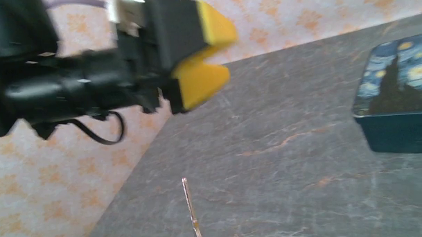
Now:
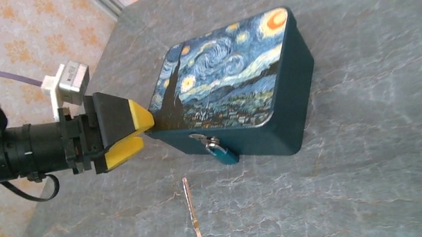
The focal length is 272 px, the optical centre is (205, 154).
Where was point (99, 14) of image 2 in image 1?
hidden
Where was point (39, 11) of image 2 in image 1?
hidden
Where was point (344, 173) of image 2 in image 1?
out of view
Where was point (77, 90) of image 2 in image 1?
moved
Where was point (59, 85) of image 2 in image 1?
moved
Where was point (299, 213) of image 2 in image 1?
out of view
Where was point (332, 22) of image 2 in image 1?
hidden
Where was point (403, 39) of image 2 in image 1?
out of view
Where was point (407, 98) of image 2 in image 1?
out of view
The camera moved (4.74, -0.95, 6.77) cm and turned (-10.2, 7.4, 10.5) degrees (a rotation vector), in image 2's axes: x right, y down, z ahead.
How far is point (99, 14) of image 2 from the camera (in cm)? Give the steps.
Same point in image 1: hidden, so can't triangulate
Depth ≈ 77.2 cm
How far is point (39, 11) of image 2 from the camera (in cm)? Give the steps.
Same point in image 1: hidden, so can't triangulate
Depth ≈ 66.1 cm
